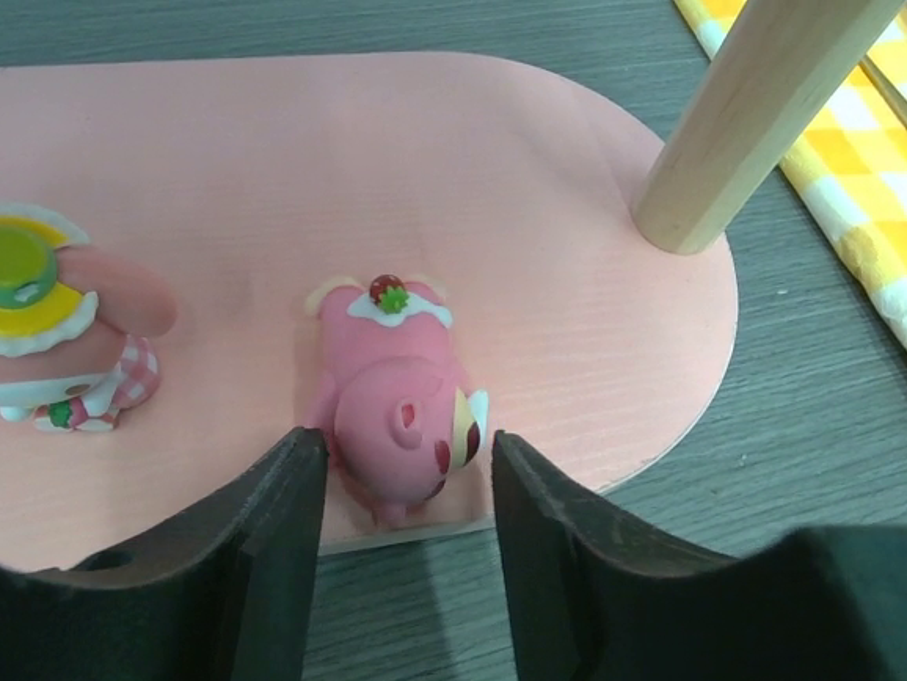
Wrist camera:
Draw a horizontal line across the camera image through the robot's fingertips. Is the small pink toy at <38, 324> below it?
No.
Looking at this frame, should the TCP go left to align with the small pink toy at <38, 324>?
Yes.
